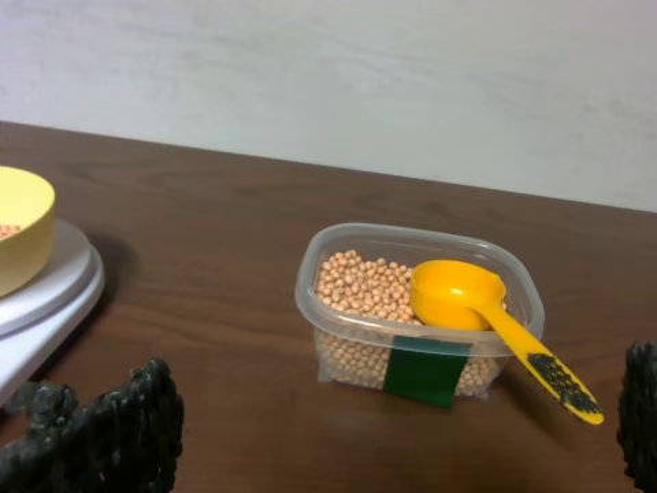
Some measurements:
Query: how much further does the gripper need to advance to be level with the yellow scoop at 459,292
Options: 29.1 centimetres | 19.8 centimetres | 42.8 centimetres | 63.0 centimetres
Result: 19.8 centimetres
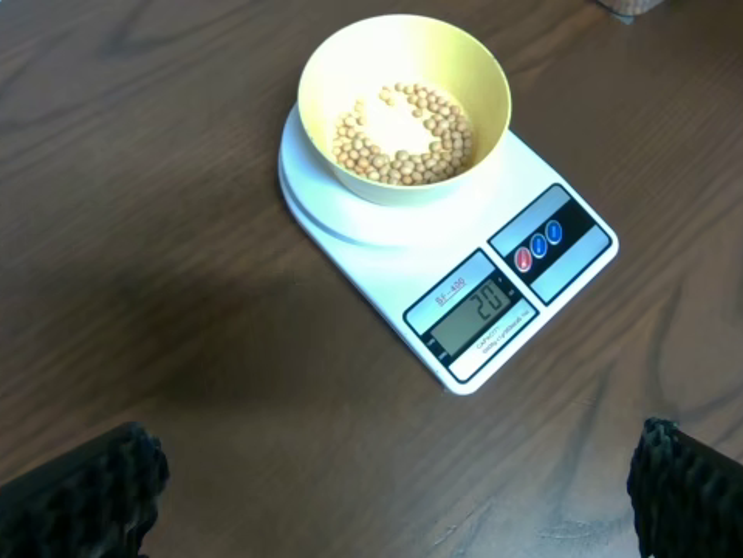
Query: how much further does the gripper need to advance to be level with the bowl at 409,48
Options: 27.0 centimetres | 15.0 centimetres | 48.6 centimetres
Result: 27.0 centimetres
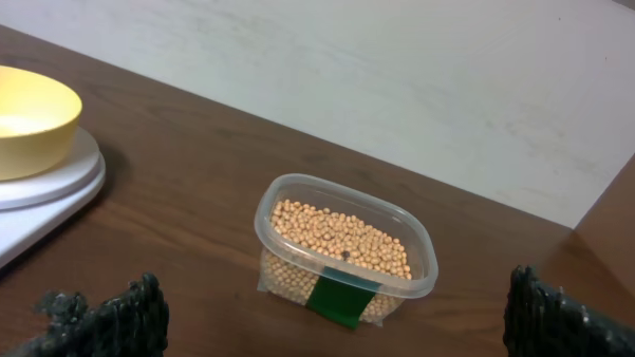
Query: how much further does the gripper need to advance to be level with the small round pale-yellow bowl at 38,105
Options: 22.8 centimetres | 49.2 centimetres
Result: 22.8 centimetres
